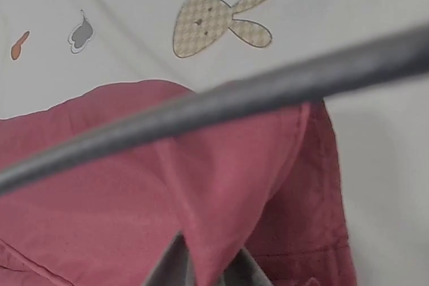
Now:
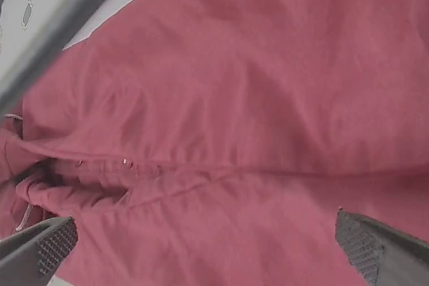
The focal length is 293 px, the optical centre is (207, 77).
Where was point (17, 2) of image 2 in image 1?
out of view
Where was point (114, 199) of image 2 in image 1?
out of view
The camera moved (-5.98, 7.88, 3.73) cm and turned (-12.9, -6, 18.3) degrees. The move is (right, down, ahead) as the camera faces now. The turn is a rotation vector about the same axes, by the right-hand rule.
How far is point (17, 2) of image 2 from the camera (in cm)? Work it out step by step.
In image 1: out of view, so can't triangulate
Depth by eye ≈ 46.0 cm
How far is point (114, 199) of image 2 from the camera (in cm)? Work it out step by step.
In image 1: out of view, so can't triangulate
Depth by eye ≈ 19.3 cm
